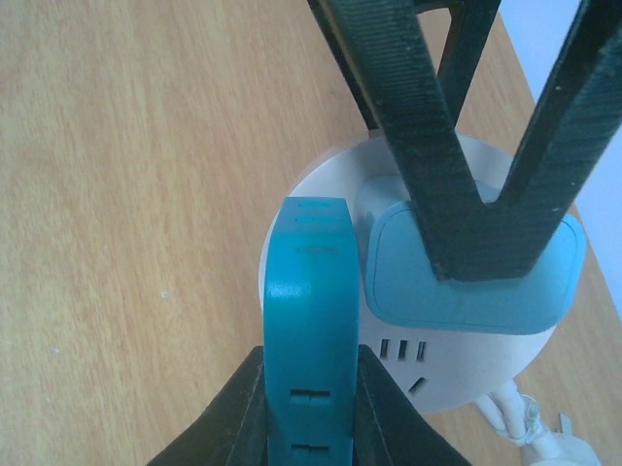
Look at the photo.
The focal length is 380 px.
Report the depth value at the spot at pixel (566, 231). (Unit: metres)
0.077 m
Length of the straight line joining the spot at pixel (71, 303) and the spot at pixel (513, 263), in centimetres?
21.9 cm
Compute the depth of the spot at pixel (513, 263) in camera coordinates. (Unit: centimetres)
7.7 cm
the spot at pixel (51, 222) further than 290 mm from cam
No
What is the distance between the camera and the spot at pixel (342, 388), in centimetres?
7.3 cm
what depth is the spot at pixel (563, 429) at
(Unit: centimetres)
35.5 cm
